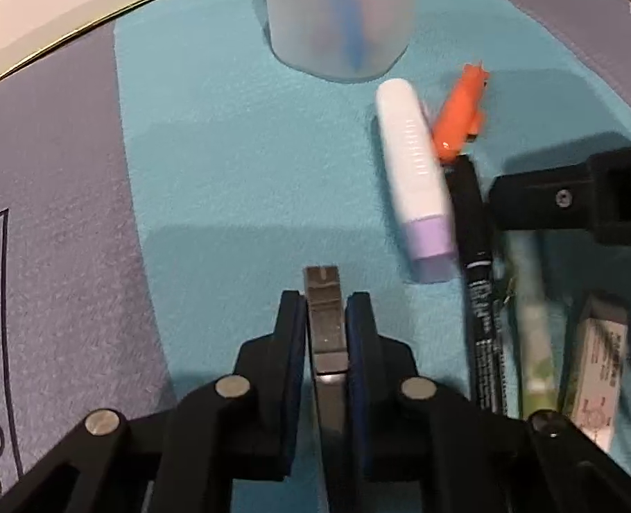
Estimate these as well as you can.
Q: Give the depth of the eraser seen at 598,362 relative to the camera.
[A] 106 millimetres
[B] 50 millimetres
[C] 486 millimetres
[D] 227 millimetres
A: A
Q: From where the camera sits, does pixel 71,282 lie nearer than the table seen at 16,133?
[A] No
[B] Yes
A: B
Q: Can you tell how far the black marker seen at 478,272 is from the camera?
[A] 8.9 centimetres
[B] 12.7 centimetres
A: B
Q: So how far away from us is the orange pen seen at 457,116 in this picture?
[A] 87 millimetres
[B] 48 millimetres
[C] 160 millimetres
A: C
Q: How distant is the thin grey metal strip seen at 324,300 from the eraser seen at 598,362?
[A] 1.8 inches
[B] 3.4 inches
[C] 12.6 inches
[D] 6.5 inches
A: B
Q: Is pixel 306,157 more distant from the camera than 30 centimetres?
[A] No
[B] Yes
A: A
